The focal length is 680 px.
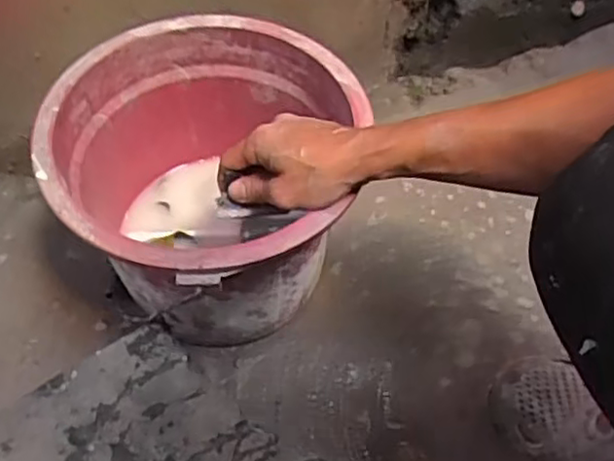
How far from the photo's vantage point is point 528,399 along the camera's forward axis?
2.050ft

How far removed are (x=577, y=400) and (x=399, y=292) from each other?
8.15 inches

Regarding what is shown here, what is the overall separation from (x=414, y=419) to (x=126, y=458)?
0.303m

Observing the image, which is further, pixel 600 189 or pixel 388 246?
pixel 388 246

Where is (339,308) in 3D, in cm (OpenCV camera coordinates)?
(3.4, 8.3, 72.1)

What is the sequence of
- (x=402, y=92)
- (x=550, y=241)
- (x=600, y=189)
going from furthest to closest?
(x=402, y=92), (x=550, y=241), (x=600, y=189)

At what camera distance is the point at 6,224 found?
81.9 cm

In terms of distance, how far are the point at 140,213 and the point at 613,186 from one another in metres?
0.549

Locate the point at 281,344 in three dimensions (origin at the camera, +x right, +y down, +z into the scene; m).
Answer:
(-0.026, 0.120, 0.711)

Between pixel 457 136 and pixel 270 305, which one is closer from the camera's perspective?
pixel 457 136

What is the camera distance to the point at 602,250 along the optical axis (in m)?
0.307

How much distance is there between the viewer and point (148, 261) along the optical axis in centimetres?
50.8

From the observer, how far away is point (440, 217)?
80.1 cm

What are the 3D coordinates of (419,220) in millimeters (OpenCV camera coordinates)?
(133, -12, 803)

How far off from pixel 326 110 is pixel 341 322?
0.723 ft

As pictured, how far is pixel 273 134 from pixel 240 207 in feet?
0.247

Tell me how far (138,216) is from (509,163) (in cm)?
42.8

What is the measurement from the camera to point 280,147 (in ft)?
1.731

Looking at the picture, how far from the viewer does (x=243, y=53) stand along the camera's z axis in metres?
0.695

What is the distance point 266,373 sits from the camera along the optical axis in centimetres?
68.9

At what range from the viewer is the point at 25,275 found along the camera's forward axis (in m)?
0.759

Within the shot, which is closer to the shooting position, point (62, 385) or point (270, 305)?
point (62, 385)

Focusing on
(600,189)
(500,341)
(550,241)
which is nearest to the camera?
(600,189)
